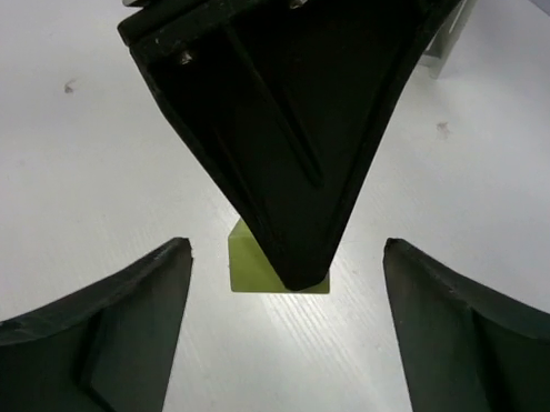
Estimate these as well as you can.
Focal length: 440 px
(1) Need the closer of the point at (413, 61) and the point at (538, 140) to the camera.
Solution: the point at (413, 61)
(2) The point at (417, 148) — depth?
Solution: 40 cm
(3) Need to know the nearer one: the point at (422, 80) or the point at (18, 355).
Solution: the point at (18, 355)
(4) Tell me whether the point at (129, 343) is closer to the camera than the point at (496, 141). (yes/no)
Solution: yes
